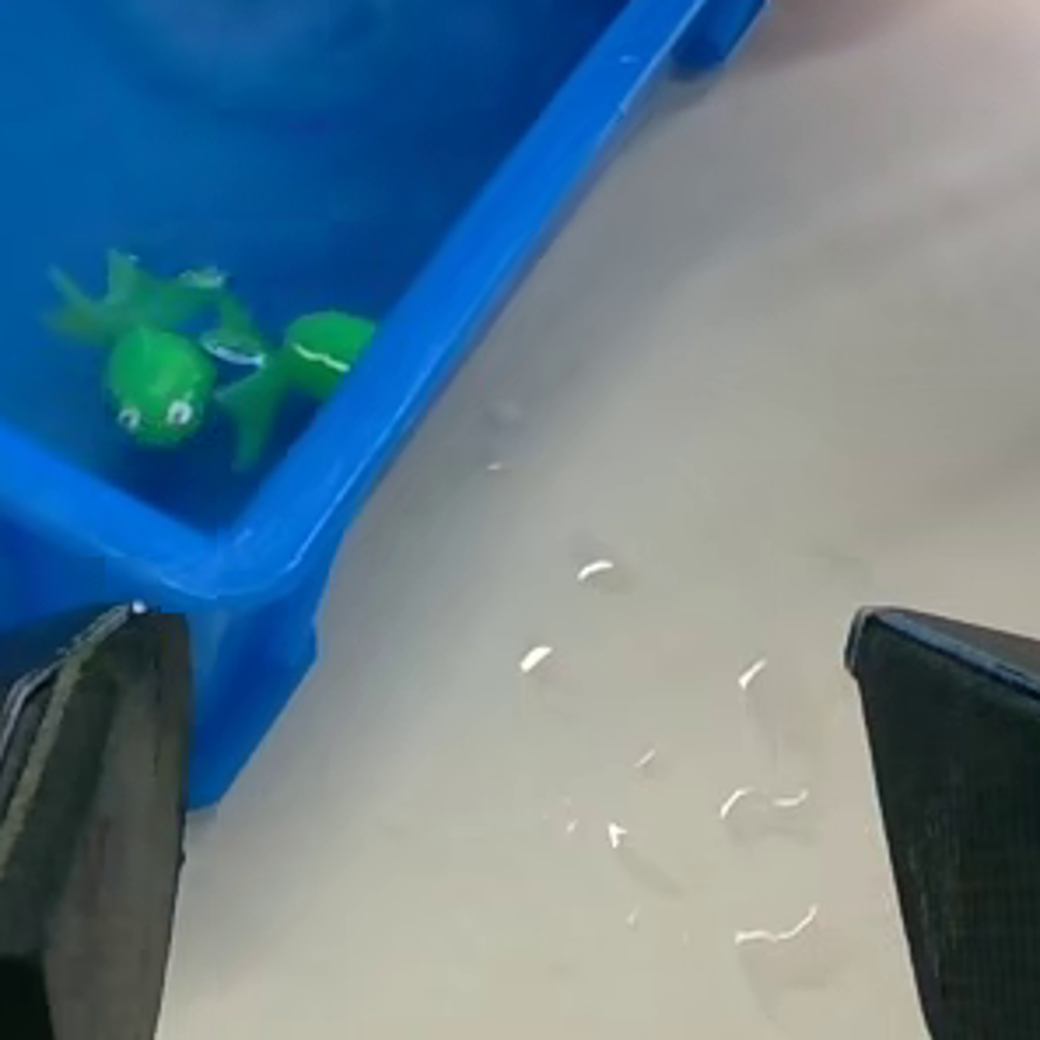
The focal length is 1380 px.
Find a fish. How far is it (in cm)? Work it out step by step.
Position in the image: (194, 358)
Edge pixels: (161, 330), (161, 446)
Apparent span = 446 - 330 = 116 px
Real span ~ 1.8 cm
Depth = focal length * real span / apparent span = 1380 * 1.8 / 116 = 21.4 cm
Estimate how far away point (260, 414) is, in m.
0.205
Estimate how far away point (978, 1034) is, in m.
0.078
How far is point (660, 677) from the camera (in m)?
0.222
